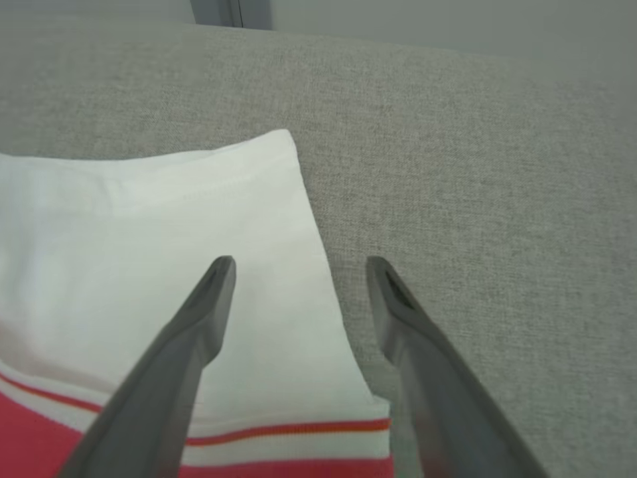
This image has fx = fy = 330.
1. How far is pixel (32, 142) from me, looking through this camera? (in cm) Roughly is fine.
14
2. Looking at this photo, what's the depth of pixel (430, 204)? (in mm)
147
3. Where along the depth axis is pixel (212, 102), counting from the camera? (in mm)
155
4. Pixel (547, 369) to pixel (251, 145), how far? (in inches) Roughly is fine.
6
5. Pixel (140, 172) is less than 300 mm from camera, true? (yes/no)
Yes.
